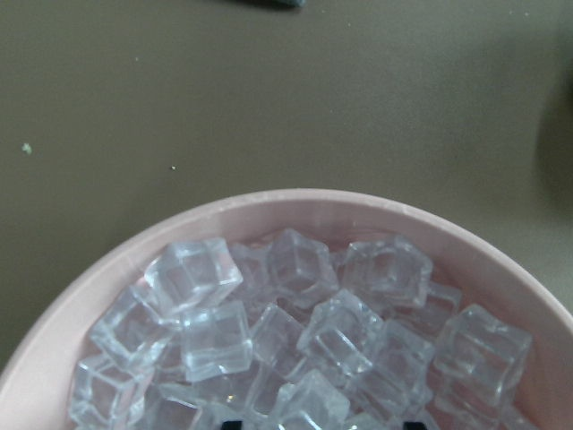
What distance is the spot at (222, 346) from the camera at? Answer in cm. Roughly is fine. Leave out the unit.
16
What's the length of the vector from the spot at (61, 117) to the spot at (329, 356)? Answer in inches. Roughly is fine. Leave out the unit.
8
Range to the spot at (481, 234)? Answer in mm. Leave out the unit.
225
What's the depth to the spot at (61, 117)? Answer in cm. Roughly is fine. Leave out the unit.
24
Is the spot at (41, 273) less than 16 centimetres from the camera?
nope
